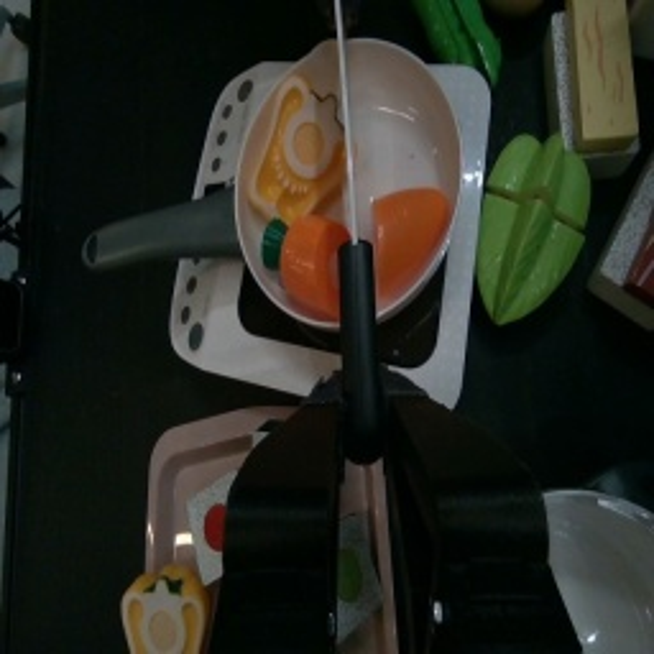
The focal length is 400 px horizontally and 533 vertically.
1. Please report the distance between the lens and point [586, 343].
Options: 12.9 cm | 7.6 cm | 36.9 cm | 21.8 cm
21.8 cm
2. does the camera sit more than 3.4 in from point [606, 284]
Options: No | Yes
Yes
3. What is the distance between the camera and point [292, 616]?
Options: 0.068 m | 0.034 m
0.068 m
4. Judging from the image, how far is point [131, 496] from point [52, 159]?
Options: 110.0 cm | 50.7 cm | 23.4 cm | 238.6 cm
23.4 cm
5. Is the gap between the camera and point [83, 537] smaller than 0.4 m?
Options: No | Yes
Yes
